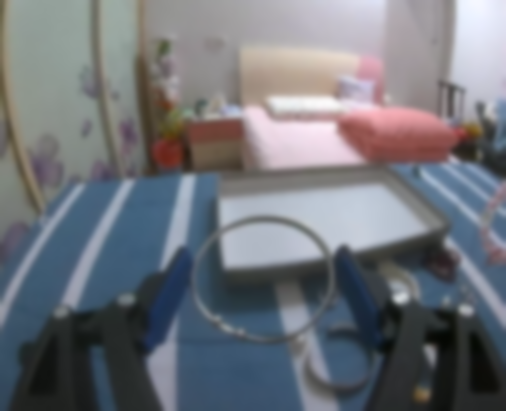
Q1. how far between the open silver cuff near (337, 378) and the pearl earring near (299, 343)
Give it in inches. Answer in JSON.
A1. {"value_in": 1.9}

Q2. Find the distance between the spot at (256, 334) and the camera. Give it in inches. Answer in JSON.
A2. {"value_in": 8.2}

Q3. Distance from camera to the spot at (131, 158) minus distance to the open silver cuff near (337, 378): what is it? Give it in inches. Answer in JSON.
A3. {"value_in": 58.9}

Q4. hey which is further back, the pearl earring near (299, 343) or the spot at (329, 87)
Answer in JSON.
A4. {"value": "spot at (329, 87)"}

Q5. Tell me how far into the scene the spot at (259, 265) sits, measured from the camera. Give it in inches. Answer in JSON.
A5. {"value_in": 9.3}

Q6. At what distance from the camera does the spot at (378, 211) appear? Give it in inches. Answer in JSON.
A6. {"value_in": 14.0}

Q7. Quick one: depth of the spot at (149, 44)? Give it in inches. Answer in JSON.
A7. {"value_in": 64.2}

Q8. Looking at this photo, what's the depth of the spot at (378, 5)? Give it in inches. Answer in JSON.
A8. {"value_in": 63.5}

